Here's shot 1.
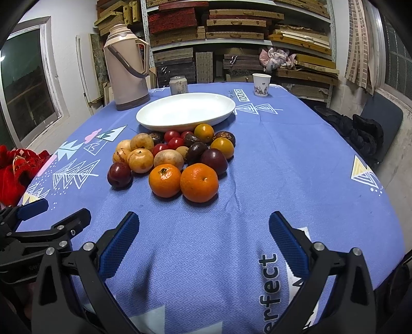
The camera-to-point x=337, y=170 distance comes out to 210 mm.
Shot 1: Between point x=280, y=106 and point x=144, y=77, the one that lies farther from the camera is point x=144, y=77.
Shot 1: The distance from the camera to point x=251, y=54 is 1175 mm.
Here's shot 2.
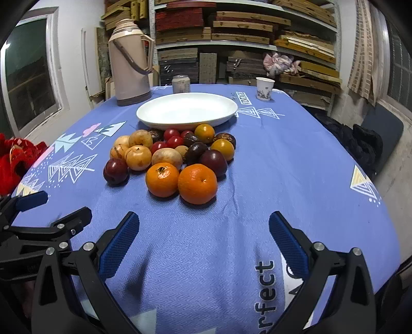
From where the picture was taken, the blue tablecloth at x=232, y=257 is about 136 mm away.
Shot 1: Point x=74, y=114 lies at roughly 1076 mm from the camera.
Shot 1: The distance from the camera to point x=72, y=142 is 391 mm.
